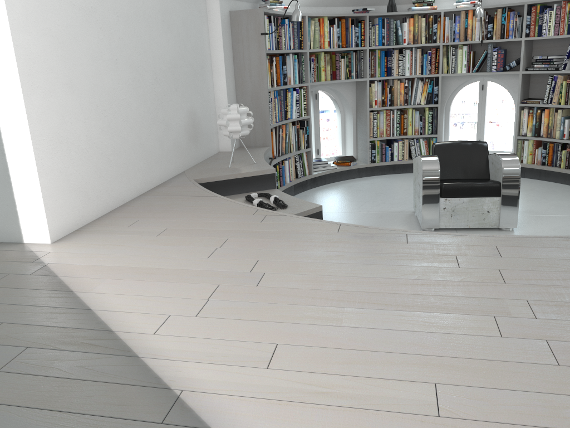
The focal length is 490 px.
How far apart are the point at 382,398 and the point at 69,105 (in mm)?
2290

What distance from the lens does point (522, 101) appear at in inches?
234

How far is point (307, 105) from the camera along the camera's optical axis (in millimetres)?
5892

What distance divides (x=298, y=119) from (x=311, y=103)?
9.97m

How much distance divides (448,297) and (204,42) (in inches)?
142

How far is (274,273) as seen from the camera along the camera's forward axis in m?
2.09

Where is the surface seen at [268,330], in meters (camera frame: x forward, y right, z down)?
(1.64, -0.06, 0.44)

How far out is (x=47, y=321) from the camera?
179 cm

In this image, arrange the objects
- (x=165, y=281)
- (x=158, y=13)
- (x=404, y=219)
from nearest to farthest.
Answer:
(x=165, y=281)
(x=158, y=13)
(x=404, y=219)

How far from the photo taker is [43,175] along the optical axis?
8.32 feet

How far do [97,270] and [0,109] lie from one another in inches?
38.1

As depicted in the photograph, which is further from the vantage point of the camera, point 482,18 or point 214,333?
point 482,18

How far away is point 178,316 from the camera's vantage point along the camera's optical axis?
5.81 ft

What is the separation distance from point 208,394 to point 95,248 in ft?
4.60

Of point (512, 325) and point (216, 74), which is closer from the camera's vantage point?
point (512, 325)

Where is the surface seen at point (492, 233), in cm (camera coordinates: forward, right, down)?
(434, 182, 30)

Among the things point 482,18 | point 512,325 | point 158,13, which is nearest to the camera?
point 512,325

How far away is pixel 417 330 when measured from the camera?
1.60 meters

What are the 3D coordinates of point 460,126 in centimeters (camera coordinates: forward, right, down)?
(2941, 1047, -434)

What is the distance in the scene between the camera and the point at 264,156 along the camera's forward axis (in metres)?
4.78

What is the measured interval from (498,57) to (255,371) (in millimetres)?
5719

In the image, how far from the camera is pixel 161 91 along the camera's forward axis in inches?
149

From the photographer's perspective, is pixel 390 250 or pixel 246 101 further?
pixel 246 101
